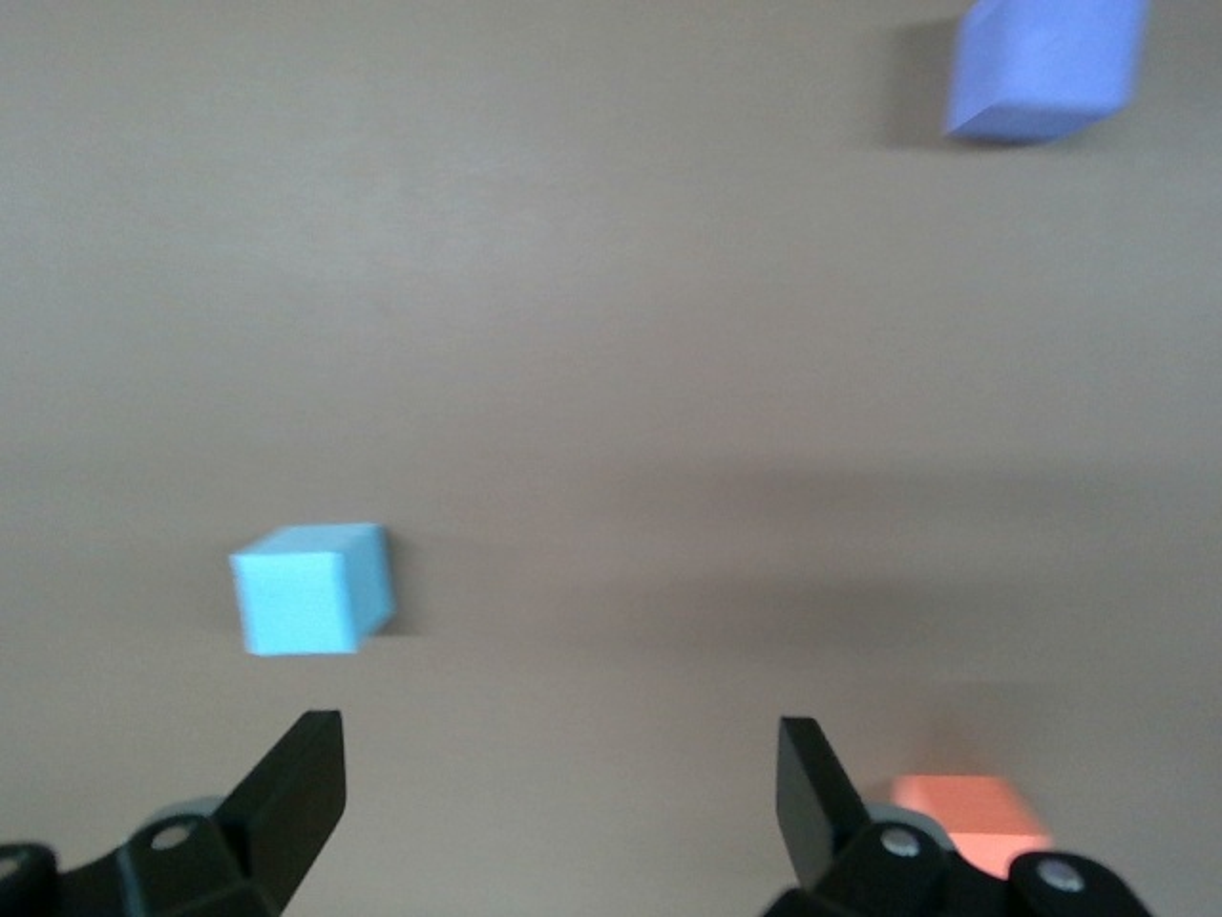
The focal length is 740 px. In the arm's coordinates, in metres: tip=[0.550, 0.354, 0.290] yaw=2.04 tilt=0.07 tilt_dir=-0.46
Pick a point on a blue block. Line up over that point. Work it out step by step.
Blue block: at (314, 589)
Spot straight below the gripper: (621, 484)
Gap right in the picture ≈ -0.166 m
Gap up in the picture ≈ -0.046 m
Picture right, in the arm's axes = (cos(yaw), sin(yaw)) = (cos(2.04), sin(2.04)) = (-0.452, 0.892)
Picture up, in the arm's axes = (-sin(yaw), cos(yaw)) = (-0.892, -0.452)
Move = gap right × picture right + gap up × picture up = -0.166 × (-0.452, 0.892) + (-0.046) × (-0.892, -0.452) = (0.116, -0.127) m
Goal = tip + move = (0.550, 0.354) + (0.116, -0.127) = (0.666, 0.227) m
Length of the move = √(0.116² + (-0.127)²) = 0.172 m
Already lined up (within 0.02 m)? 0.172 ≥ 0.02, so no
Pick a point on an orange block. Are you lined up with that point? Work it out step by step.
Orange block: at (970, 818)
Spot straight below the gripper: (621, 484)
Gap right in the picture ≈ 0.206 m
Gap up in the picture ≈ -0.196 m
Picture right, in the arm's axes = (cos(yaw), sin(yaw)) = (cos(2.04), sin(2.04)) = (-0.452, 0.892)
Picture up, in the arm's axes = (-sin(yaw), cos(yaw)) = (-0.892, -0.452)
Move = gap right × picture right + gap up × picture up = 0.206 × (-0.452, 0.892) + (-0.196) × (-0.892, -0.452) = (0.082, 0.272) m
Goal = tip + move = (0.550, 0.354) + (0.082, 0.272) = (0.632, 0.626) m
Length of the move = √(0.082² + 0.272²) = 0.284 m
Lined up (within 0.02 m)? 0.284 ≥ 0.02, so no
